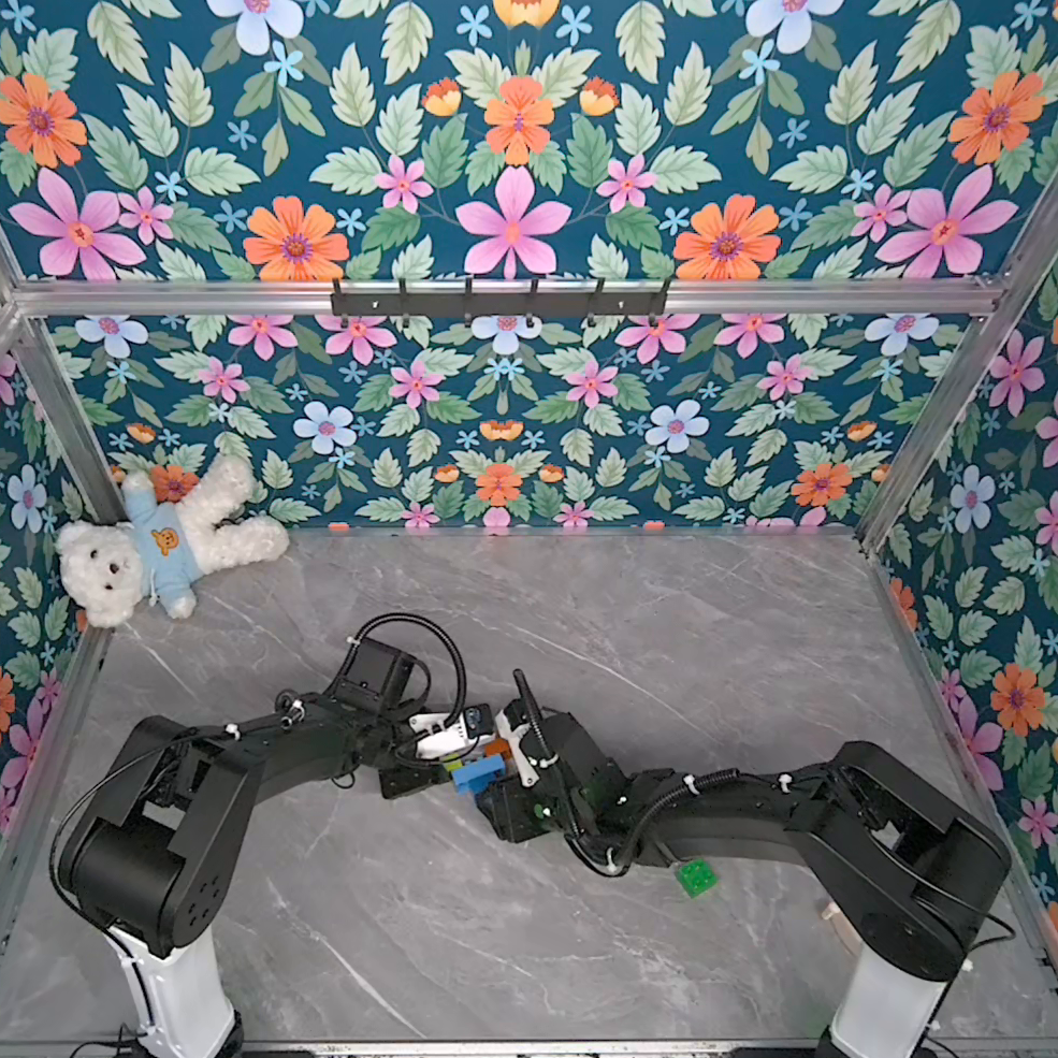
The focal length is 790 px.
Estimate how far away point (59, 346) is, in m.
1.016
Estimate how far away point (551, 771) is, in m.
0.725
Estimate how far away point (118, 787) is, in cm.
51.3
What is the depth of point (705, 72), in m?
0.777
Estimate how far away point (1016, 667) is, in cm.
96.4
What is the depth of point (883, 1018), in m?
0.590
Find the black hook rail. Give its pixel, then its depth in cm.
(600, 302), 93.0 cm
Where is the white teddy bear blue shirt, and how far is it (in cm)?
(156, 555), 109.6 cm
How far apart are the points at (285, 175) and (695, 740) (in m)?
0.818
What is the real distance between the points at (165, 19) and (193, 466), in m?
0.559
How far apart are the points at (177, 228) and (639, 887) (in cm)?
91.2
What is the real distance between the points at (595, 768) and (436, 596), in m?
0.466
